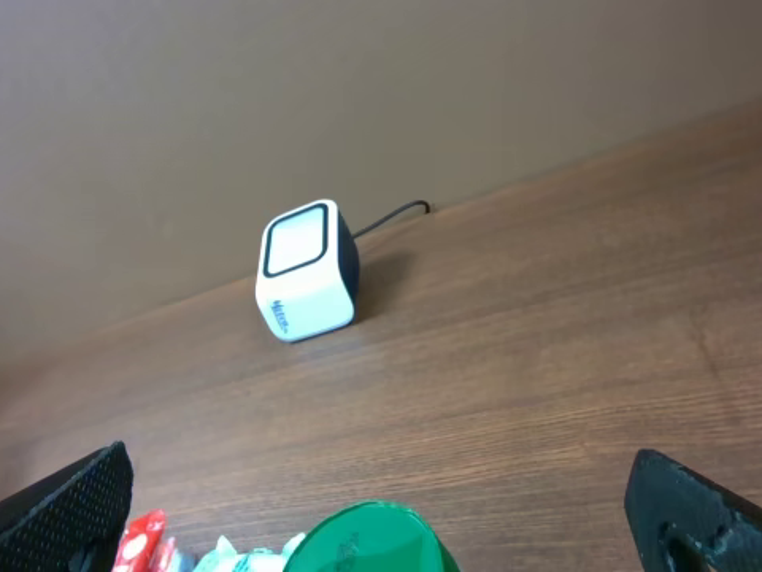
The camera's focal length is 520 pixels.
For someone behind the camera facing the same way, is the package at x=142, y=534 on their right-hand side?
=> no
After swapping the package at x=142, y=534 with the green lid at x=375, y=539, is the package at x=142, y=534 on the left or right side of the green lid at x=375, y=539, as seen by the camera?
=> right
Flicking between left and right images of a stereo camera here, which would appear to jump less: the package at x=142, y=534 or the green lid at x=375, y=539?
=> the package
